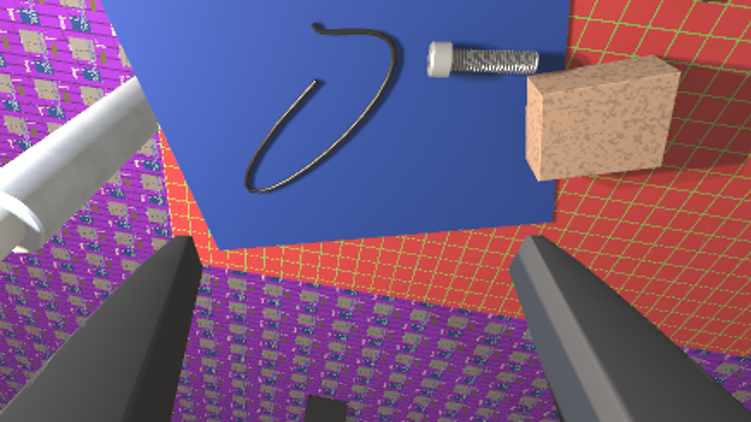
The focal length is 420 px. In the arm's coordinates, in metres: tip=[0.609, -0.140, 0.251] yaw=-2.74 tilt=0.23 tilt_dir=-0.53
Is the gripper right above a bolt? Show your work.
Bolt: at (477, 61)
Spot straight below the gripper: (378, 20)
Gap right in the picture ≈ 0.073 m
Gap up in the picture ≈ -0.021 m
Picture right, in the arm's axes = (cos(yaw), sin(yaw)) = (cos(-2.74), sin(-2.74)) = (-0.920, -0.391)
Picture up, in the arm's axes = (-sin(yaw), cos(yaw)) = (0.391, -0.920)
Move = gap right × picture right + gap up × picture up = 0.073 × (-0.920, -0.391) + (-0.021) × (0.391, -0.920) = (-0.075, -0.009) m
New position = tip + move = (0.609, -0.140) + (-0.075, -0.009) = (0.534, -0.149) m
Length of the move = √((-0.075)² + (-0.009)²) = 0.076 m
Lined up (within 0.02 m)? 0.076 ≥ 0.02, so no
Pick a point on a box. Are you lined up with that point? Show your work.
Box: at (600, 117)
Spot straight below the gripper: (378, 20)
Gap right in the picture ≈ 0.158 m
Gap up in the picture ≈ -0.050 m
Picture right, in the arm's axes = (cos(yaw), sin(yaw)) = (cos(-2.74), sin(-2.74)) = (-0.920, -0.391)
Picture up, in the arm's axes = (-sin(yaw), cos(yaw)) = (0.391, -0.920)
Move = gap right × picture right + gap up × picture up = 0.158 × (-0.920, -0.391) + (-0.050) × (0.391, -0.920) = (-0.165, -0.016) m
New position = tip + move = (0.609, -0.140) + (-0.165, -0.016) = (0.444, -0.156) m
Length of the move = √((-0.165)² + (-0.016)²) = 0.166 m
Lined up (within 0.02 m)? 0.166 ≥ 0.02, so no
